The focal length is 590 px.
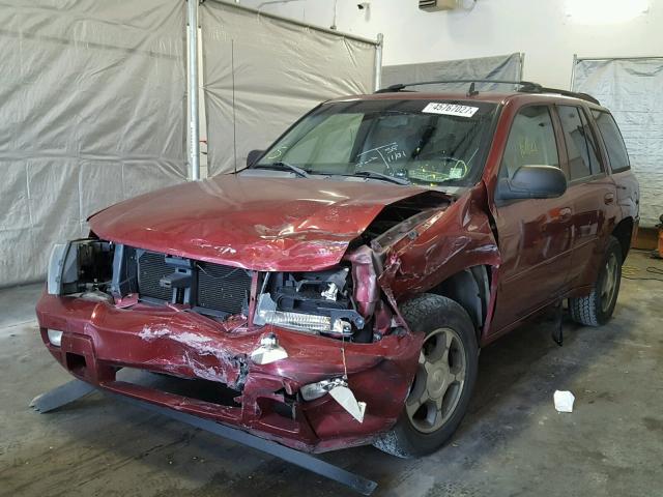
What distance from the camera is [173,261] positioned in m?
2.49

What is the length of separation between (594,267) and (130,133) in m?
4.14

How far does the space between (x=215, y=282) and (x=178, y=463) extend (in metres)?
0.84

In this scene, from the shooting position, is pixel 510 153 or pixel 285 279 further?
pixel 510 153

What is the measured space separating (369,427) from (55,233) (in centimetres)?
404

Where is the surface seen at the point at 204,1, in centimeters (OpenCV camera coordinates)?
(-121, -236, 564)

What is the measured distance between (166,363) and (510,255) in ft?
5.74

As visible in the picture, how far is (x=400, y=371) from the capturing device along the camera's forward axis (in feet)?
7.11

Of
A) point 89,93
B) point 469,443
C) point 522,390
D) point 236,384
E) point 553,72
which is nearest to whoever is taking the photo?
point 236,384

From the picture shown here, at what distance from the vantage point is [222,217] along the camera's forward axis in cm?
244

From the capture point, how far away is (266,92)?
258 inches

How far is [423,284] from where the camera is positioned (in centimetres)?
243

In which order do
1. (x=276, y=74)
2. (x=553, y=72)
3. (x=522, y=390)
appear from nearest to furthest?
(x=522, y=390) → (x=276, y=74) → (x=553, y=72)

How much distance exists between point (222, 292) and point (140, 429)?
96 cm

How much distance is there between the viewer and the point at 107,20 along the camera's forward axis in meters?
5.18

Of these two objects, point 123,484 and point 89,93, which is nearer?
point 123,484

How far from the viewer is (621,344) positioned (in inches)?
172

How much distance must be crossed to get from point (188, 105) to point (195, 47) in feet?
1.87

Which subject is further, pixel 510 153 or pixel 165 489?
pixel 510 153

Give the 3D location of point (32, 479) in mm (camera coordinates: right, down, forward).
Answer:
(-1229, 952, 2430)

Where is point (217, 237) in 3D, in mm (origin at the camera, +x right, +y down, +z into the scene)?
(-444, -42, 2289)

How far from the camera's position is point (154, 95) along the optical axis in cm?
560

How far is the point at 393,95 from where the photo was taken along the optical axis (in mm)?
3682
